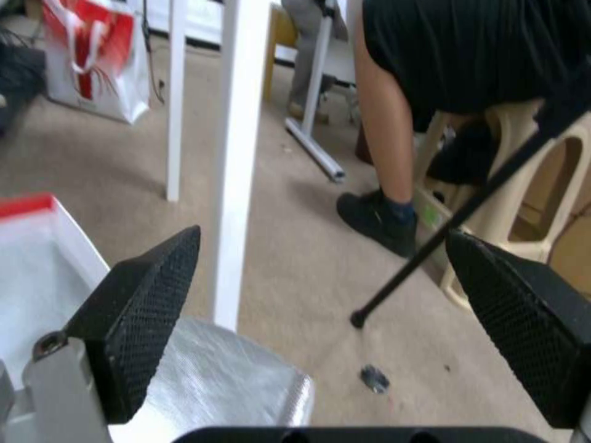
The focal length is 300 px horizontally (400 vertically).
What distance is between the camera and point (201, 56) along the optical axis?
2.39 metres

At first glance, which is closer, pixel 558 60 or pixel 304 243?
pixel 558 60

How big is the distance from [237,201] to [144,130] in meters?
1.02

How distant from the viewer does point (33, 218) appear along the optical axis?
0.19m

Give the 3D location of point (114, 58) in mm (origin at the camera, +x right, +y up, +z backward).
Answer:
(-641, 436, -1045)

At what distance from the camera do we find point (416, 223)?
3.054 feet

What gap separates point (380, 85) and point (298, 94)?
1.13 metres

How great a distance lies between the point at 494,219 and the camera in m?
0.78

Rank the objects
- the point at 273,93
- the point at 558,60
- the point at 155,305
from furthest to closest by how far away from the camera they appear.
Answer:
the point at 273,93 > the point at 558,60 > the point at 155,305

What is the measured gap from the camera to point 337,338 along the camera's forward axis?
626 mm

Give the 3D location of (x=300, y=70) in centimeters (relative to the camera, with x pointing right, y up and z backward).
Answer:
(1.8, 67.9, -177.5)

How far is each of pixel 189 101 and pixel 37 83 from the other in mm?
622

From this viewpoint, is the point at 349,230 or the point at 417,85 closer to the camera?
the point at 417,85

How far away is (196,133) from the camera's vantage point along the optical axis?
1.26 m

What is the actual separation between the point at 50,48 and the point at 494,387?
152.8 centimetres

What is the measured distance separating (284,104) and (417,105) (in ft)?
4.12

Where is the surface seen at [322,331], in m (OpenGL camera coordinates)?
(0.053, -0.172, -0.630)

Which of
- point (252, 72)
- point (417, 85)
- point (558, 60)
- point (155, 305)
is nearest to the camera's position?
point (155, 305)

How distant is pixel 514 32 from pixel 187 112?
1.25 meters

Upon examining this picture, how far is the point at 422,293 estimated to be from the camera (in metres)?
0.83

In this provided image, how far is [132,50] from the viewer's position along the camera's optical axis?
1.07 m

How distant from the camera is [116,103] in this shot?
1.11 meters
